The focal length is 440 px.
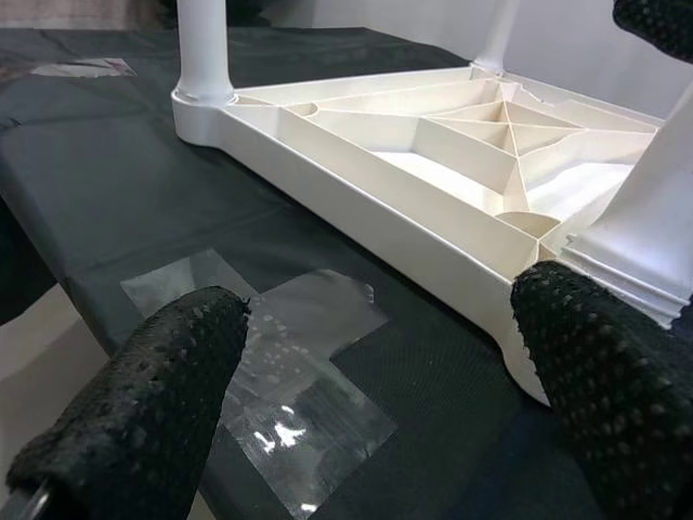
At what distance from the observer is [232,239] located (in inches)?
11.78

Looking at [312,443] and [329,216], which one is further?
[329,216]

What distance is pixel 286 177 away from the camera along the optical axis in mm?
338

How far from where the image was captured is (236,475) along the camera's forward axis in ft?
0.575

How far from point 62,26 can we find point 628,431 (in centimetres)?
136.1

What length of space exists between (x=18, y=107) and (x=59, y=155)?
11.0 cm

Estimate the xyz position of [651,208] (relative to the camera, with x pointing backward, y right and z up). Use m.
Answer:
(-0.184, 0.123, 0.021)

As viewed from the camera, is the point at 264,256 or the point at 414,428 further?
the point at 264,256

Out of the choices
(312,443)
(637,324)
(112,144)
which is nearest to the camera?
(637,324)

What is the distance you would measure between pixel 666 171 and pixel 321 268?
0.187 m

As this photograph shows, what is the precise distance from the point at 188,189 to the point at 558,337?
1.046 feet

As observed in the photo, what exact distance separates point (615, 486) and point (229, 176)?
1.146 feet

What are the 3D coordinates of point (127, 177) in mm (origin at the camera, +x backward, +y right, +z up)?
(-344, -181, 64)

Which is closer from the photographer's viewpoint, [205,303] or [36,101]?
[205,303]

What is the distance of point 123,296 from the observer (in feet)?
0.804

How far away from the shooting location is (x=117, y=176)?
34.4 centimetres

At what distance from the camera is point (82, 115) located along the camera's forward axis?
0.420 meters

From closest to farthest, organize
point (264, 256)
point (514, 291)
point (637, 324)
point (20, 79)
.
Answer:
point (637, 324) → point (514, 291) → point (264, 256) → point (20, 79)

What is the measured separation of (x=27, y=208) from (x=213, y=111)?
0.519ft

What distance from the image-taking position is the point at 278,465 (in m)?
0.179

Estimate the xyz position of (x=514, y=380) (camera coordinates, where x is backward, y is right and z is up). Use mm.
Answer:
(-229, 82, -64)

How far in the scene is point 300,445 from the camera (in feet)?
0.614

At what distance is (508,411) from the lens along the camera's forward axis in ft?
0.698
